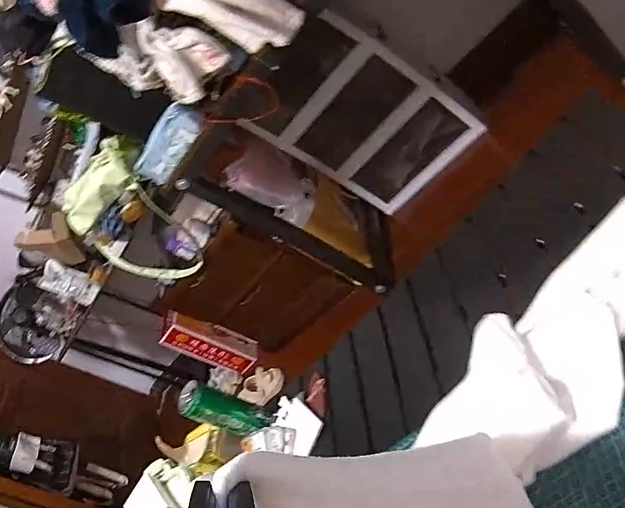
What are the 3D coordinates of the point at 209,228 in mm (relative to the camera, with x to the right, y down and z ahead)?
(-316, -81, 1643)

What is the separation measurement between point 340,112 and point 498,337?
1.197 m

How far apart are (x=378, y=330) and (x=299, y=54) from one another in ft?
3.147

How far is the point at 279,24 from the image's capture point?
93.8 cm

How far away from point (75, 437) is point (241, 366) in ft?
3.193

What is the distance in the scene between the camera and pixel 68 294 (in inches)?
69.69

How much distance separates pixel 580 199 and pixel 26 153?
5.933ft

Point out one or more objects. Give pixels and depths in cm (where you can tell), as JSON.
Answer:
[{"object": "dark slatted table", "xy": [476, 299], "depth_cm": 58.0}, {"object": "white garment", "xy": [376, 480]}]

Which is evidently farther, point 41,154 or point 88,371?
point 88,371

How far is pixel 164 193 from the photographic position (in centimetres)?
152.7

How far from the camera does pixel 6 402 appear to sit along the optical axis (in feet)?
7.060

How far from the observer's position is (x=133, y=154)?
1.417 metres

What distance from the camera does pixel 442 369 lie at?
0.575 m

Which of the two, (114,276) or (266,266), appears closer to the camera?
(266,266)

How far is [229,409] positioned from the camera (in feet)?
2.533

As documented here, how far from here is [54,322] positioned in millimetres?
1985

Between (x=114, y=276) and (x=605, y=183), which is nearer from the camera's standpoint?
(x=605, y=183)

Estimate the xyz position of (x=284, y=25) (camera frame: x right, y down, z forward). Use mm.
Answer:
(-38, -432, 941)
